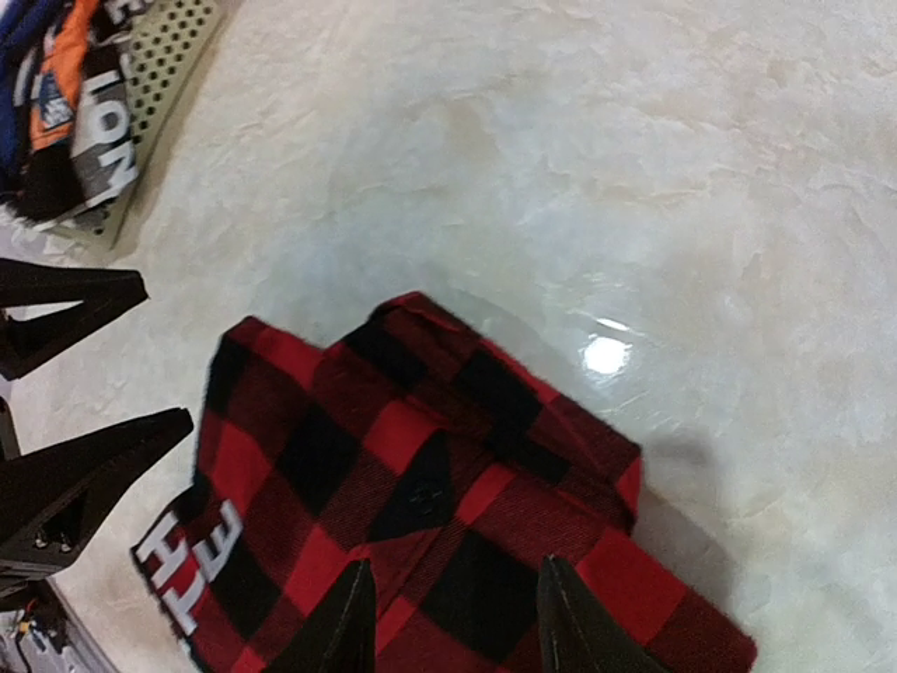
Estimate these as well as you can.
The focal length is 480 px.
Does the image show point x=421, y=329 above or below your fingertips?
In the image, point x=421, y=329 is above the fingertips.
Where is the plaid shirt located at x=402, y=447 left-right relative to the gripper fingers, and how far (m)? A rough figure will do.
Probably 0.02 meters left.
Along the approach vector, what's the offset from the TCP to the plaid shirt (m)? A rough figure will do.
Something like 0.08 meters.
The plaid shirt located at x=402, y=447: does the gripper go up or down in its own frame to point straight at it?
Shift down.
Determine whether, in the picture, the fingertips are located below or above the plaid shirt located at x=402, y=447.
The fingertips appear below the plaid shirt located at x=402, y=447 in the picture.
